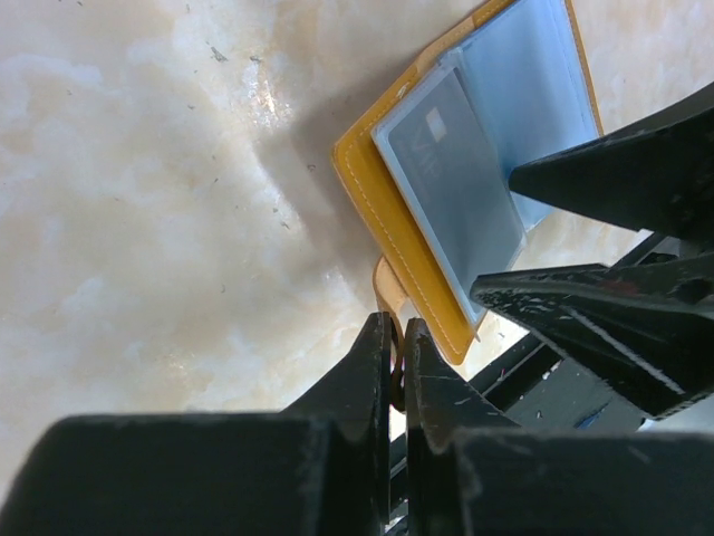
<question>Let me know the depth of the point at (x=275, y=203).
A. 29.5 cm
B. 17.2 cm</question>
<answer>B</answer>
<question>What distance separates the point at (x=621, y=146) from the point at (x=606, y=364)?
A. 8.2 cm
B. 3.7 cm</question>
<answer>A</answer>
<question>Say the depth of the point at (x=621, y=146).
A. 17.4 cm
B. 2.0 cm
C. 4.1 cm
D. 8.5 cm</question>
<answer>A</answer>
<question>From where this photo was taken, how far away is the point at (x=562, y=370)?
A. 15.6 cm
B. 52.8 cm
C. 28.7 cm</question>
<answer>C</answer>
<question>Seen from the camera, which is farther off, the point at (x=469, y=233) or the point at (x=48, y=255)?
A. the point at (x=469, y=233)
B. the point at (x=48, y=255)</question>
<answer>A</answer>
